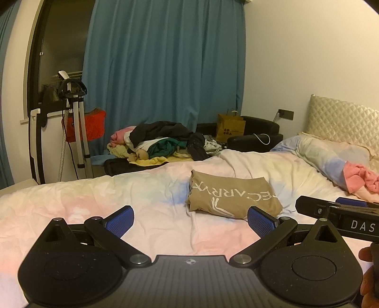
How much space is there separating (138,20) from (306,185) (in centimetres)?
181.1

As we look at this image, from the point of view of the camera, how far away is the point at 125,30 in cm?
118.2

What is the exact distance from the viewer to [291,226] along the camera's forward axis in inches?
3.18

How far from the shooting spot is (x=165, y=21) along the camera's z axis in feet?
4.25

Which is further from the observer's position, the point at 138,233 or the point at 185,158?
the point at 185,158

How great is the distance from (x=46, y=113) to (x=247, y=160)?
67.06 inches

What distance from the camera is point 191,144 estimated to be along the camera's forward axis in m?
1.42

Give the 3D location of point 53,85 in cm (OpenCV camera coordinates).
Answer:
(-134.2, -76.5, 121.7)

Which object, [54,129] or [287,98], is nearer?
[54,129]

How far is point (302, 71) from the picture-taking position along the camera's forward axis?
50.56 inches

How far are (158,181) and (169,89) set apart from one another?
128.9 centimetres

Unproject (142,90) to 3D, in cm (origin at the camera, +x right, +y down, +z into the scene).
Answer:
(-45.1, -68.4, 150.6)

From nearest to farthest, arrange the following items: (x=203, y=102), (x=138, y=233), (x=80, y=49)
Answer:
(x=138, y=233), (x=80, y=49), (x=203, y=102)

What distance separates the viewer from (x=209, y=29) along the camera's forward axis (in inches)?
60.74

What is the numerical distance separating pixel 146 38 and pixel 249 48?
1248mm

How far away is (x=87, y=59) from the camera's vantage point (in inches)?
42.79

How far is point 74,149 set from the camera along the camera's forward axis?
1.28 meters

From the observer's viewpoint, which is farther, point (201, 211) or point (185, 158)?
point (185, 158)

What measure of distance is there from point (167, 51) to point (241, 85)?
40.12 inches

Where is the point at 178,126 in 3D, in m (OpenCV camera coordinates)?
(-0.097, -0.295, 1.386)

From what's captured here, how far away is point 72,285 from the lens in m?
0.04

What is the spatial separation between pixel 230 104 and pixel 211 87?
35.3cm

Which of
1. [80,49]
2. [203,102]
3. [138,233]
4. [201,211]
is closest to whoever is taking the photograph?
[138,233]
